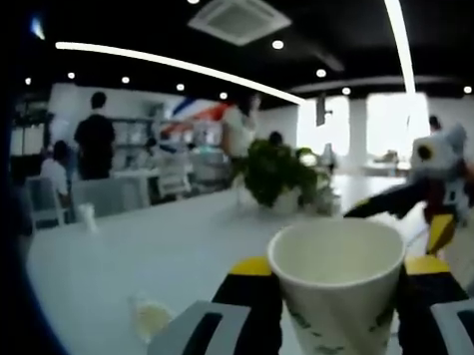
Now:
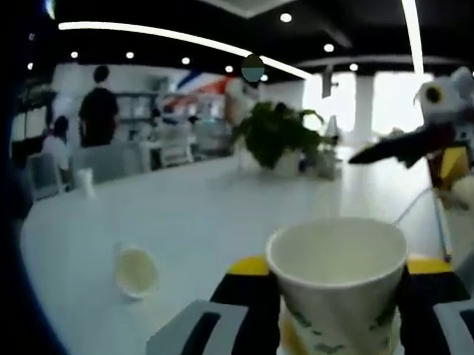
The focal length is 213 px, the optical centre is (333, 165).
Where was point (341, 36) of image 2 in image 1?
[333, 60]
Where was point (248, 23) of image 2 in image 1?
[241, 50]
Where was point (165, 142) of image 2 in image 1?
[162, 170]
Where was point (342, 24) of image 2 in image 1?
[333, 48]
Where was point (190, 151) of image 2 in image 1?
[187, 180]
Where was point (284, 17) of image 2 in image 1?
[276, 44]
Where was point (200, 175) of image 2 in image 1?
[199, 210]
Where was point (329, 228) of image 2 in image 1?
moved
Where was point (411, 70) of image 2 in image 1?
[403, 90]
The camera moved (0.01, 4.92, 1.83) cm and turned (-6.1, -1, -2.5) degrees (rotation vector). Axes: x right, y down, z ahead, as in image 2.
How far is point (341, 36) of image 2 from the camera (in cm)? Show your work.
Match in image 1: (333, 60)
Lens distortion: too large to triangulate
Depth by eye ≈ 368.5 cm
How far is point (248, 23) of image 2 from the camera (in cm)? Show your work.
Match in image 1: (241, 50)
Lens distortion: too large to triangulate
Depth by eye ≈ 294.6 cm
